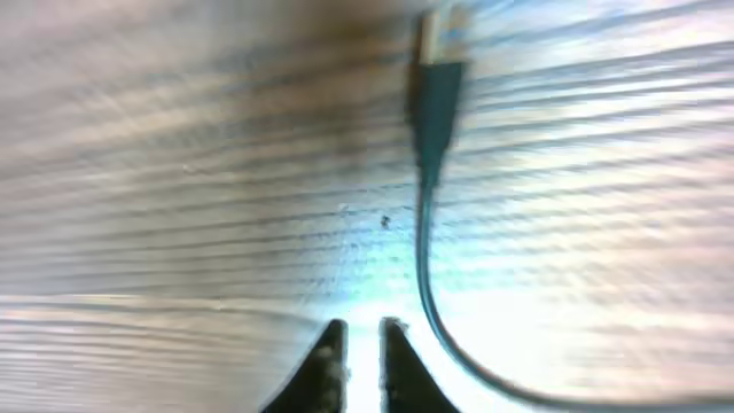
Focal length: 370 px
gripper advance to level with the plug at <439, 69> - 1.7 inches
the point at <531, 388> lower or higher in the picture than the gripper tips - Lower
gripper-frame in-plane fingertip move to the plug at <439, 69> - Right 0.8 inches and up 2.4 inches
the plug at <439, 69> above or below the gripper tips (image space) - Above
